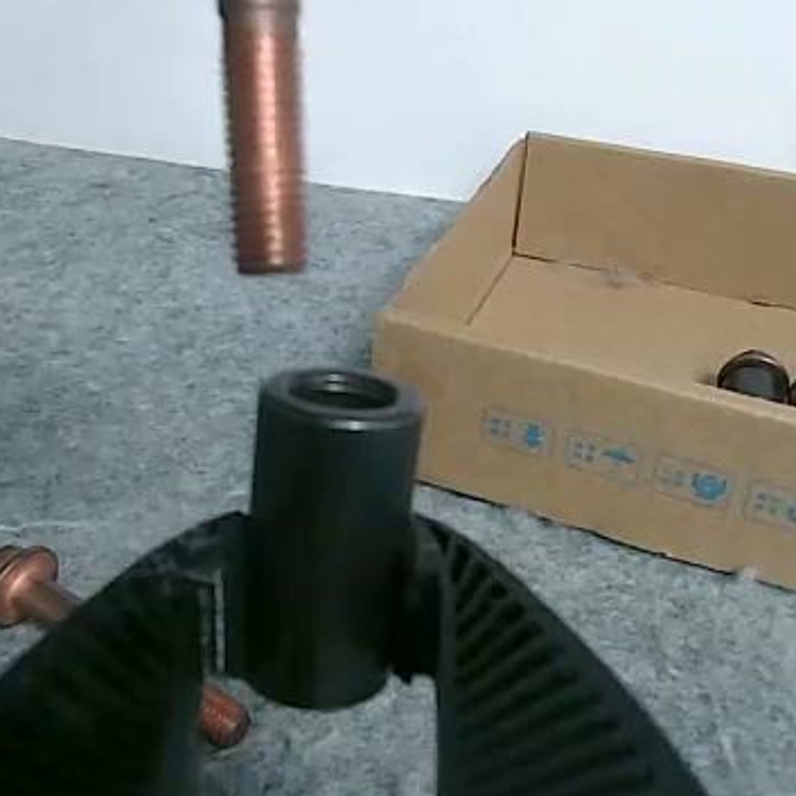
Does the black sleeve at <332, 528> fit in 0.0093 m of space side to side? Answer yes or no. No
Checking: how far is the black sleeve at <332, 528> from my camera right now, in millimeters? Close to 110 mm.
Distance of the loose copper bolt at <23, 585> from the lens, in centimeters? Approximately 24.2 cm.
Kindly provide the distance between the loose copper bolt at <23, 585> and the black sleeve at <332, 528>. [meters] Just about 0.158 m.
